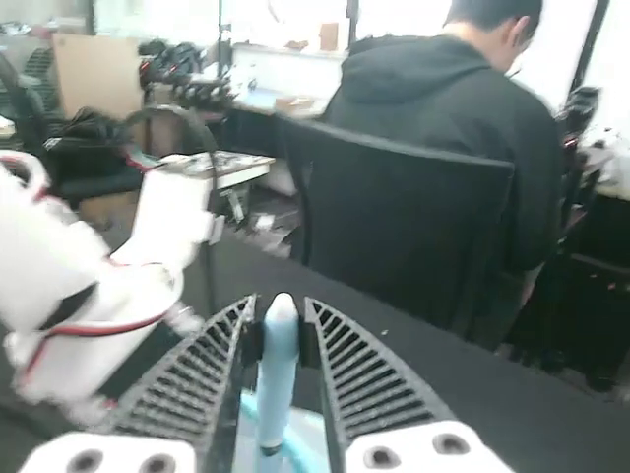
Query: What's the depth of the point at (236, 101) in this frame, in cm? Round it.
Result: Approx. 220 cm.
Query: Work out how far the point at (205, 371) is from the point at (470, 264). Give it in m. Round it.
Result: Approx. 0.63 m.
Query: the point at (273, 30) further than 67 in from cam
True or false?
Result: True.
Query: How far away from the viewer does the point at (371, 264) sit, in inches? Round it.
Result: Approx. 29 in.
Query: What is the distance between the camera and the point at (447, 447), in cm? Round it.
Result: Approx. 8 cm.
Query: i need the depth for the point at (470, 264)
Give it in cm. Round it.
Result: Approx. 66 cm.
